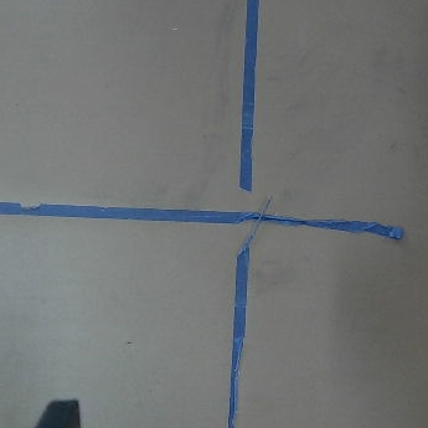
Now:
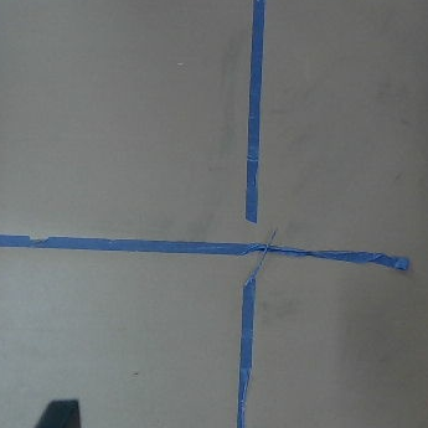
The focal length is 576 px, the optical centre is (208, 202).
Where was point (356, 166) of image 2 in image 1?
[352, 135]
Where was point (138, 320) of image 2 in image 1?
[130, 289]
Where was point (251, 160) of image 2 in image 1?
[245, 128]
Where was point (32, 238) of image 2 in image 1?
[23, 206]
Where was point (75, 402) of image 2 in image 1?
on the gripper
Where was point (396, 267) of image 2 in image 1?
[390, 236]
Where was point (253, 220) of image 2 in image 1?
[247, 188]
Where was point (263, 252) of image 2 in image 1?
[257, 221]
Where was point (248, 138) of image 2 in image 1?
[243, 105]
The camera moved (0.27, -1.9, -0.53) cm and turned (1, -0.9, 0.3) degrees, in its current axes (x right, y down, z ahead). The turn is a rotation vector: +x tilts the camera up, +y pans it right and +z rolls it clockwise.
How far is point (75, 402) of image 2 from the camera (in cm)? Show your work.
Match in image 1: it moves with the camera, so can't triangulate
Depth by eye ≈ 14.3 cm
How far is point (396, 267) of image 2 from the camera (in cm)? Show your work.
Match in image 1: (390, 236)
Lens distortion: small
With the camera's turn undone = (390, 236) rotated by (-1, 0.9, -0.3) degrees = (400, 245)
Parallax in y = 245 − 267 = -22 px
Pixels from centre = 245 − 202 = 43 px
Depth = (focal length × move down − pixels from centre × move ahead) / parallax = (576 × (-1.9) − 43 × (-0.53)) / (-22) = (-1094.4 − (-22.79)) / (-22) = -1071.61 / (-22) = 48.7 cm
